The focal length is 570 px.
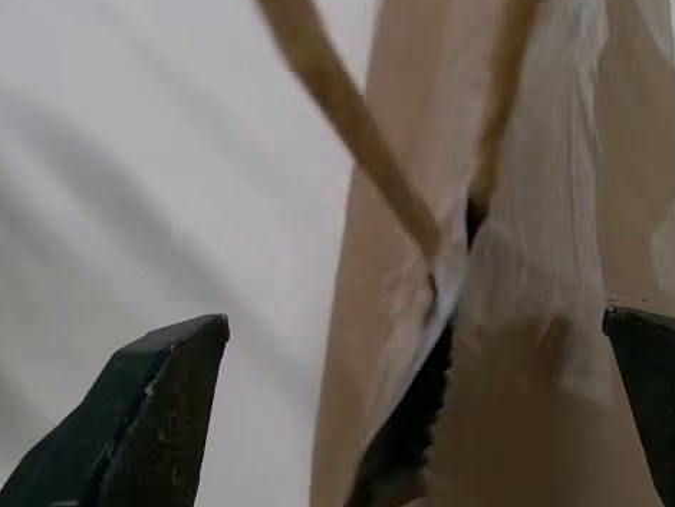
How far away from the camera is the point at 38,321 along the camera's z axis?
0.713ft

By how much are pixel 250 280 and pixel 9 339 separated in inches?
3.71

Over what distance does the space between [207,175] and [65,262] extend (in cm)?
6.4

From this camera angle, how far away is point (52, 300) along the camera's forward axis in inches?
8.62

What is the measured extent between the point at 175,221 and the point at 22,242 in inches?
2.44

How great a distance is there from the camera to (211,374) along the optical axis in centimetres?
9.6

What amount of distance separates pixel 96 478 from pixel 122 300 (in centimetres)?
16.6

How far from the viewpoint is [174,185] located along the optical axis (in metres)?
0.23

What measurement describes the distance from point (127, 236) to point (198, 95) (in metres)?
0.06

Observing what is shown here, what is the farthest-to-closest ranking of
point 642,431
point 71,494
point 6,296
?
1. point 6,296
2. point 642,431
3. point 71,494

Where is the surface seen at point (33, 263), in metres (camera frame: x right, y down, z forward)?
(-0.118, 0.004, 0.224)

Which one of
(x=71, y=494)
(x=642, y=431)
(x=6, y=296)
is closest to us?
(x=71, y=494)

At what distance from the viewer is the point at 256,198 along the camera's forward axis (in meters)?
0.22

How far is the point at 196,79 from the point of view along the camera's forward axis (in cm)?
23.8

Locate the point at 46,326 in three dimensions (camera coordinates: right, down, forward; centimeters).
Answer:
(-11.0, 2.8, 21.6)

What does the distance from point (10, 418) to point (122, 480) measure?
6.86 inches

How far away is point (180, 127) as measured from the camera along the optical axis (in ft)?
0.77

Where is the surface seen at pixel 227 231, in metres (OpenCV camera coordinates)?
(-0.042, -0.008, 0.220)

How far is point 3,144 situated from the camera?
24.0 centimetres

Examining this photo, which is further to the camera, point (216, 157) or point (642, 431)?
point (216, 157)

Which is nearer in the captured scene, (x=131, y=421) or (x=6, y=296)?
(x=131, y=421)

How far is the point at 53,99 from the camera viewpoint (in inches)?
9.58
